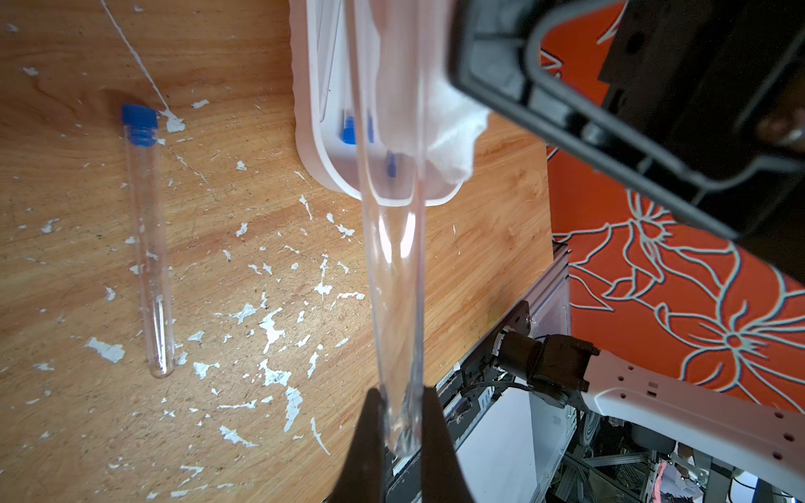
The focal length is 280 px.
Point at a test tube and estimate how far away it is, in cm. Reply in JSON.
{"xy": [138, 116], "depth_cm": 16.3}
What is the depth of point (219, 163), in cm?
20.3
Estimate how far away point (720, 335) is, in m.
0.524
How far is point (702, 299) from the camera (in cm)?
52.4
